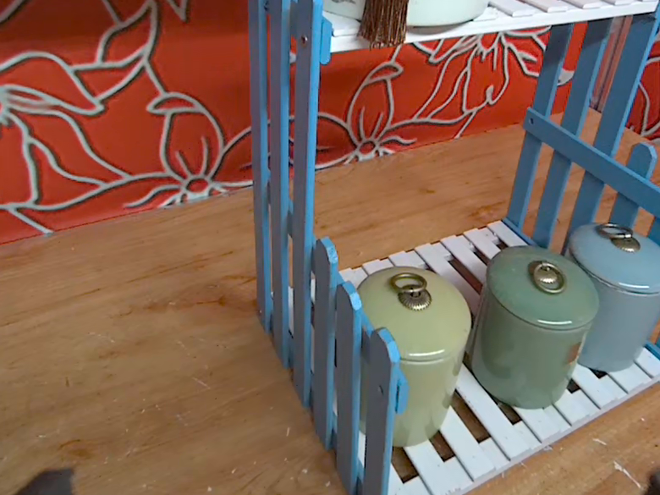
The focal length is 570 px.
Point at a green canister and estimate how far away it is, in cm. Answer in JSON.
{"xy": [536, 314], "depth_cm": 38.8}
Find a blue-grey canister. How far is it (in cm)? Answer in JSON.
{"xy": [632, 272], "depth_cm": 42.4}
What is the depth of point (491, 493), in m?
0.389
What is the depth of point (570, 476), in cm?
40.4
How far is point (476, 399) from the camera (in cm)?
43.2
